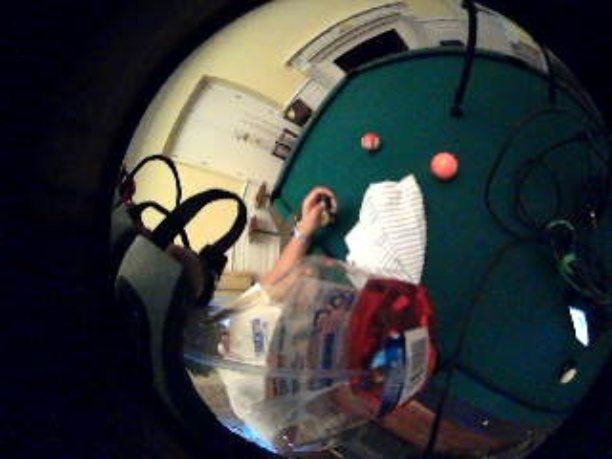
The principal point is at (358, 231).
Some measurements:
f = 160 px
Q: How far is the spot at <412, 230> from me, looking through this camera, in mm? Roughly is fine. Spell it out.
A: two hundred ninety-one millimetres
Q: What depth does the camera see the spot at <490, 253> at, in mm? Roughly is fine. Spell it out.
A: two hundred twenty-four millimetres
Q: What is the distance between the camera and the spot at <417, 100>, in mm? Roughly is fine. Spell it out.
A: three hundred ninety-two millimetres
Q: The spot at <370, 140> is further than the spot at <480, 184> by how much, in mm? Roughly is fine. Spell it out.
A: one hundred seventy-four millimetres
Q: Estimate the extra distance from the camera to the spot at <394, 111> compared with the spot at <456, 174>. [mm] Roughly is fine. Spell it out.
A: one hundred fifty-six millimetres
